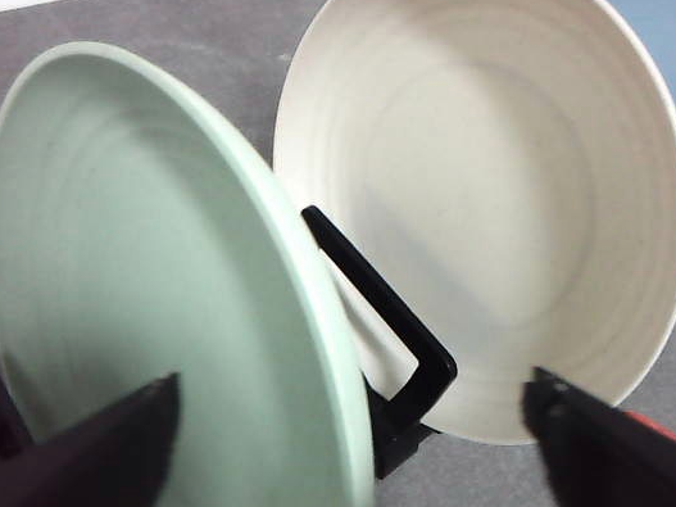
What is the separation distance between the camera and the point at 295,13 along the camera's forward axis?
21.35 inches

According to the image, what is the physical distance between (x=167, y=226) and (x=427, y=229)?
0.130m

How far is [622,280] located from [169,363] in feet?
0.519

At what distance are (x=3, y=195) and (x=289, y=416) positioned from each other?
0.144m

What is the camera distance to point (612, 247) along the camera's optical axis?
0.202 metres

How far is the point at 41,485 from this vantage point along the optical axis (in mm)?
84

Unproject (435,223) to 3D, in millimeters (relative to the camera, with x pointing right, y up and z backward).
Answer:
(46, 14, -272)

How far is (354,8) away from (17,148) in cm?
14.5

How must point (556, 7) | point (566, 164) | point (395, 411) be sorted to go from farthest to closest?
point (395, 411) > point (566, 164) > point (556, 7)

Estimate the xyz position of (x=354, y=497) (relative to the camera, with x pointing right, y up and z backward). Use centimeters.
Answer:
(0.4, -5.1, -12.1)

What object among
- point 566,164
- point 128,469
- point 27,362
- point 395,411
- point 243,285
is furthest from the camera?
point 395,411

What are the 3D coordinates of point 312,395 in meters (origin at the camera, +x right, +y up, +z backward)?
(-0.006, -0.036, -0.145)

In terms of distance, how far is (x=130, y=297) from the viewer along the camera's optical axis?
0.682 feet

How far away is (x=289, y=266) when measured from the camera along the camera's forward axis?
0.123 meters

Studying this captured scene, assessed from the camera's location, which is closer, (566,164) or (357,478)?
(357,478)

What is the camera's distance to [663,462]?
8.7 cm

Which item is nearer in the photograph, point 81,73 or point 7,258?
point 81,73

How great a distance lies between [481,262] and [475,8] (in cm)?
10.3

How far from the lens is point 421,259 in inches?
11.07

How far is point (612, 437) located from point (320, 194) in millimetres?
225

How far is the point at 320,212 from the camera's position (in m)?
0.285

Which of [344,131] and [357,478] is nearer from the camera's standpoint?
[357,478]

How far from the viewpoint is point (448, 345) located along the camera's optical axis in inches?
10.70
